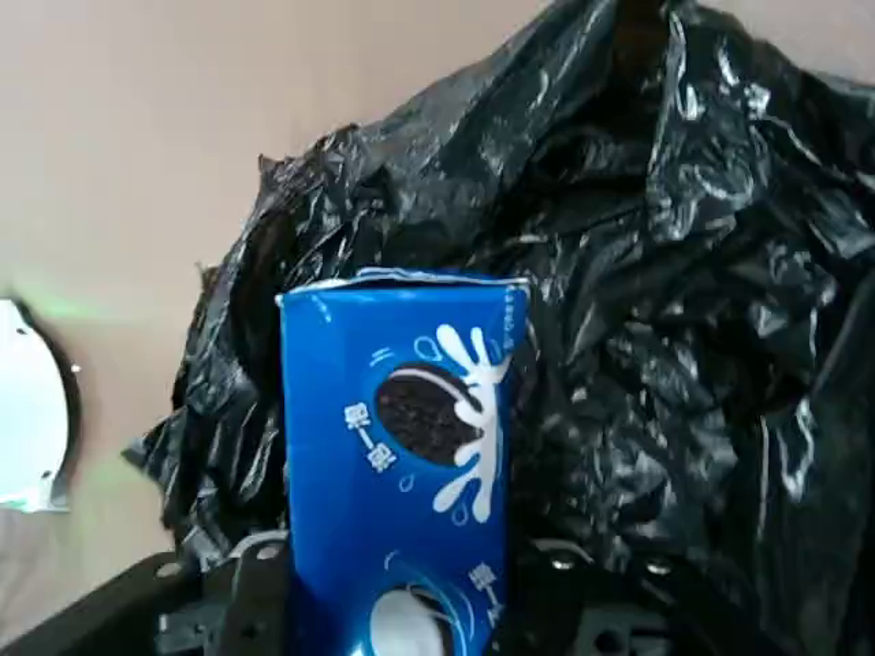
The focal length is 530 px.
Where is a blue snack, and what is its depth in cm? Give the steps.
Position in the image: (402, 439)
Edges: (289, 462), (506, 462)
Apparent size = 506 - 289 = 217 px
Physical size ≈ 3.8 cm
Depth = focal length · physical size / apparent size = 530 · 3.8 / 217 = 9.3 cm
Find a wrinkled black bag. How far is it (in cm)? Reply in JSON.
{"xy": [656, 275], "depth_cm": 18.8}
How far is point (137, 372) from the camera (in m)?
0.396
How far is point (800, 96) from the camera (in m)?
0.154
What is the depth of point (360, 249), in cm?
27.3
